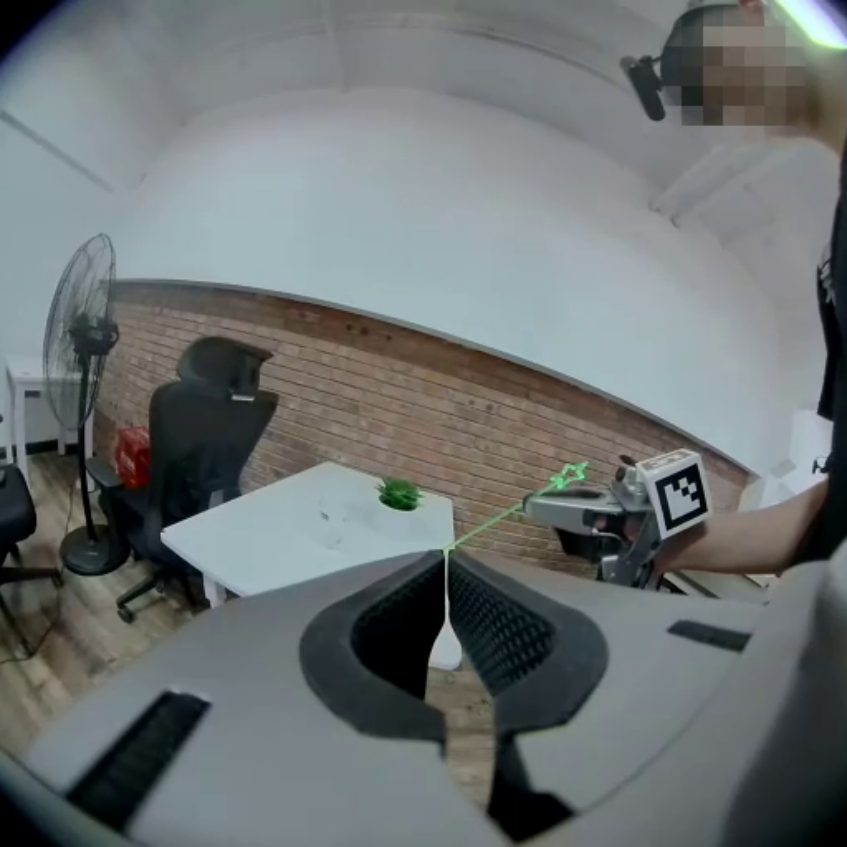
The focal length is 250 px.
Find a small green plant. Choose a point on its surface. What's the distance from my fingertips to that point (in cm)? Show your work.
Where the fingertips would meet: at (457, 539), depth: about 11.0 cm
Small green plant: at (399, 495), depth: about 64.5 cm
Forward = object depth - fingertip depth = 64.5 - 11.0 = 53.5 cm
Right of the fingertips: about -11.6 cm
Down from the fingertips: about 13.5 cm
Total distance = sqrt(forward^2 + right^2 + down^2) = sqrt(53.5^2 + (-11.6)^2 + 13.5^2) = 56.4 cm
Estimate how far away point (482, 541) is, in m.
1.178
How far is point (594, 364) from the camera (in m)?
1.011
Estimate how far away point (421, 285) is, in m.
0.957
